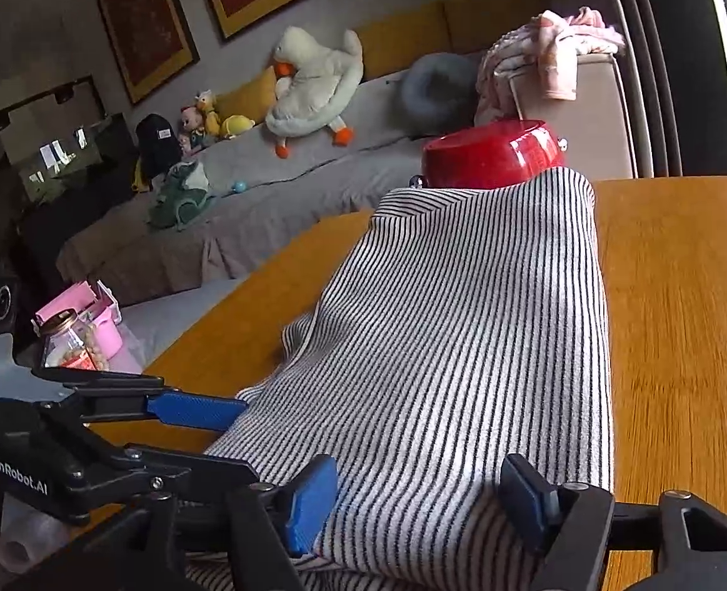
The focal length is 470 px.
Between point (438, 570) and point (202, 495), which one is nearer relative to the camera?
point (438, 570)

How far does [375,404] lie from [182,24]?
8.943 ft

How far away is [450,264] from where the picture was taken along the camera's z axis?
0.287 meters

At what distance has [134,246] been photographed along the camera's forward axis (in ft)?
6.814

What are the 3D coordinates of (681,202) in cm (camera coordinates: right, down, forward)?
(28.7, -9.6, 35.2)

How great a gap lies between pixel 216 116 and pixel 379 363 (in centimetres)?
244.5

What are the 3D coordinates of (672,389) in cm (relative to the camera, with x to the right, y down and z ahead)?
(14.3, 4.1, 17.9)

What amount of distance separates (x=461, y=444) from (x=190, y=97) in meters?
2.742

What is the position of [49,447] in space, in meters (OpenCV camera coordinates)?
(-0.116, 0.050, 0.134)

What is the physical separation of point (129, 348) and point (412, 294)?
83.5 cm

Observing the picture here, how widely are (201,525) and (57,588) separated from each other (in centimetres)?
3.9

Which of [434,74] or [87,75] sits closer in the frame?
[434,74]

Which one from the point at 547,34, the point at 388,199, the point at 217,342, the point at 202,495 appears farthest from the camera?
the point at 547,34

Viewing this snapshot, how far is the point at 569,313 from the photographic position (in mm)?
208

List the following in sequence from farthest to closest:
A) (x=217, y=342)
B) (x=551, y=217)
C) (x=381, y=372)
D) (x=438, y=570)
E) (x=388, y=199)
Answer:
(x=217, y=342) → (x=388, y=199) → (x=551, y=217) → (x=381, y=372) → (x=438, y=570)

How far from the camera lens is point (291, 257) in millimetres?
566

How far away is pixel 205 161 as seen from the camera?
2279mm

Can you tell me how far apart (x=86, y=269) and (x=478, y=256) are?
2433 millimetres

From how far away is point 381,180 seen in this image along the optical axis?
1.249 metres

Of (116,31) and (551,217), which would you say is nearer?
(551,217)

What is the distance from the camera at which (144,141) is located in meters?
2.470

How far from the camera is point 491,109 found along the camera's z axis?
106.0 centimetres

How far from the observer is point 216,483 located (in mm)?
161
